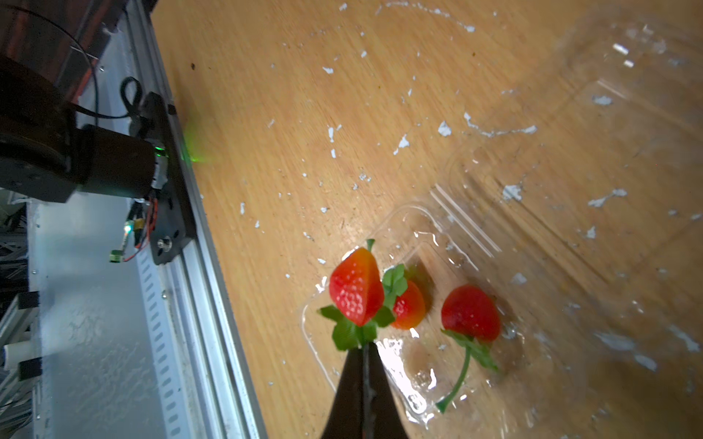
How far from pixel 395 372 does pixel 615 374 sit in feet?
0.33

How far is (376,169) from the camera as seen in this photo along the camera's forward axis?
0.17 metres

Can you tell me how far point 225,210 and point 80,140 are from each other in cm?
14.1

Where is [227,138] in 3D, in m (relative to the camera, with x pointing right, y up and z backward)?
(-0.127, 0.076, -0.250)

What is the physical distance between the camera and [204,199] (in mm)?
260

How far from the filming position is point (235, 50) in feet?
0.83

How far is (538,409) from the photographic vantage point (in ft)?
0.38

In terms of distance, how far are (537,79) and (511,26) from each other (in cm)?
3.3

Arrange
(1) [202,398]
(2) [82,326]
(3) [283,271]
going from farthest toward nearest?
1. (2) [82,326]
2. (1) [202,398]
3. (3) [283,271]

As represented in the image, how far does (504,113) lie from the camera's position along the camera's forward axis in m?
0.13

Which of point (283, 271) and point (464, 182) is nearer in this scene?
point (464, 182)

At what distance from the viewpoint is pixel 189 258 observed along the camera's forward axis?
10.25 inches

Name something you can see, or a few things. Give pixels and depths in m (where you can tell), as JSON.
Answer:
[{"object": "strawberry", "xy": [356, 290]}, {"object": "clamshell box", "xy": [429, 235], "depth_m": 0.146}, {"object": "container", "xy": [468, 228], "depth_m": 0.137}]

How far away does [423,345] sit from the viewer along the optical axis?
0.467 ft

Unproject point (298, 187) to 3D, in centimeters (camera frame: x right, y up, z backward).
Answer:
(-4.4, 2.3, -19.9)

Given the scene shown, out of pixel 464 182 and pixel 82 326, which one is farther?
pixel 82 326

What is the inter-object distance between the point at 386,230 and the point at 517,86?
0.10 meters

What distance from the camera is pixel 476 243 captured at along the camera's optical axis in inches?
5.28
